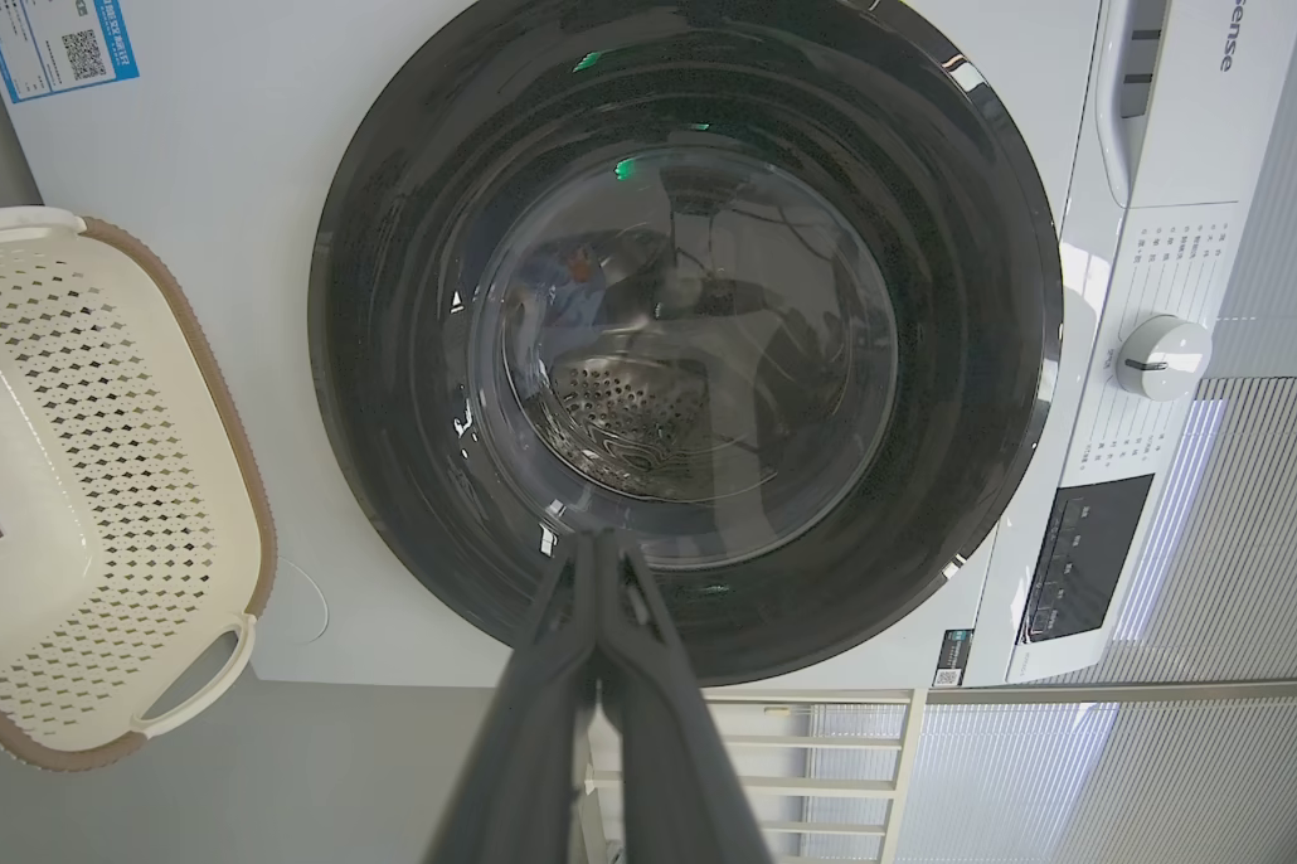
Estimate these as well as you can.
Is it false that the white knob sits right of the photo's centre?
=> No
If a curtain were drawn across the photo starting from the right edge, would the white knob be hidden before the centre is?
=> Yes
